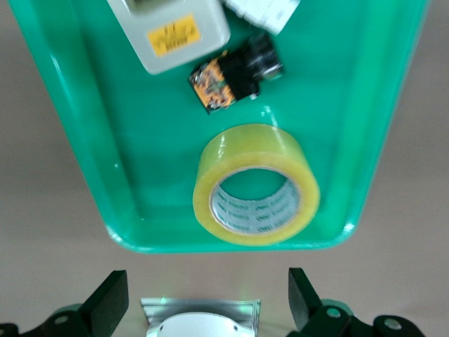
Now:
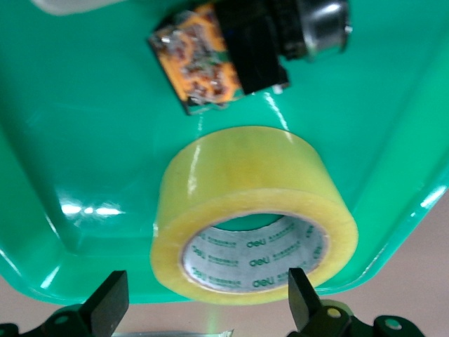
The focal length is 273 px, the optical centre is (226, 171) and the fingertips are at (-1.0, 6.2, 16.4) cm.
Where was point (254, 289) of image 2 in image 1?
[258, 233]
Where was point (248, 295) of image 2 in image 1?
[254, 237]
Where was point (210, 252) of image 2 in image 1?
[230, 210]
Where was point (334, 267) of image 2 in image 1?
[309, 213]
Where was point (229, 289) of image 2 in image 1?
[241, 231]
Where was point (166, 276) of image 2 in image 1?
[202, 215]
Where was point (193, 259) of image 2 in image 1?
[218, 208]
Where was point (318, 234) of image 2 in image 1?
[292, 185]
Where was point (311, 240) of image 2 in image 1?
[294, 197]
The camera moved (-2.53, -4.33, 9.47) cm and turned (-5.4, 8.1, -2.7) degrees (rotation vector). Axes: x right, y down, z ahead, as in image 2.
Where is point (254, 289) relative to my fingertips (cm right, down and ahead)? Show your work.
Match in image 1: (258, 233)
Lens distortion: small
Corrected for the turn = (258, 233) rotated by (5.4, -8.1, 2.7) degrees = (217, 207)
Shift in y = 207 - 289 = -82 px
Pixels from centre = 207 - 171 = 36 px
Depth = (focal length * move down - pixels from centre * move ahead) / shift = (273 * (-4.33) - 36 * 9.47) / (-82) = (-1182.09 - 340.92) / (-82) = -1523.01 / (-82) = 18.6 cm
Right of the camera = (x - centre x) * depth / focal length = (254 - 226) * 18.6 / 273 = 1.9 cm
Down from the camera = (y - centre y) * depth / focal length = (289 - 171) * 18.6 / 273 = 8.0 cm
Offset = (right, down, depth) - fingertips = (1.9, 8.0, 18.6) - (-1.0, 6.2, 16.4) = (2.9, 1.8, 2.2) cm
Between the fingers? no
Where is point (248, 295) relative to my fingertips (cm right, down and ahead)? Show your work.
Match in image 1: (254, 237)
Lens distortion: small
Corrected for the turn = (254, 237) rotated by (5.4, -8.1, 2.7) degrees = (213, 210)
Shift in y = 210 - 295 = -85 px
Pixels from centre = 210 - 171 = 39 px
Depth = (focal length * move down - pixels from centre * move ahead) / shift = (273 * (-4.33) - 39 * 9.47) / (-85) = (-1182.09 - 369.33) / (-85) = -1551.42 / (-85) = 18.3 cm
Right of the camera = (x - centre x) * depth / focal length = (248 - 226) * 18.3 / 273 = 1.5 cm
Down from the camera = (y - centre y) * depth / focal length = (295 - 171) * 18.3 / 273 = 8.3 cm
Offset = (right, down, depth) - fingertips = (1.5, 8.3, 18.3) - (-1.0, 6.2, 16.4) = (2.5, 2.1, 1.9) cm
Between the fingers? no
